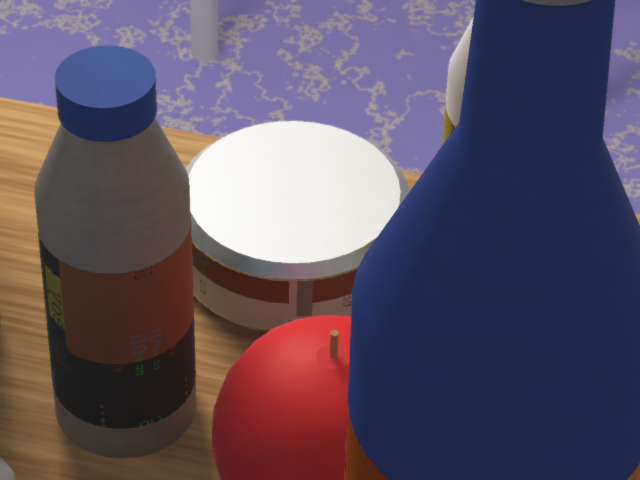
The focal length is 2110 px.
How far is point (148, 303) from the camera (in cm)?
66.4
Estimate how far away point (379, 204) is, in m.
0.754
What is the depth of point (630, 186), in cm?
203.4
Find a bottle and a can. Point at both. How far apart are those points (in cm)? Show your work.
Bottle: at (116, 260), depth ~ 64.8 cm
Can: at (286, 220), depth ~ 74.6 cm
Offset in the image plane ~ 5.2 cm
Depth offset = 74.6 - 64.8 = 9.8 cm
Distance = sqrt(offset in the image plane**2 + depth offset**2) = sqrt(5.2**2 + 9.8**2) = 11.1 cm
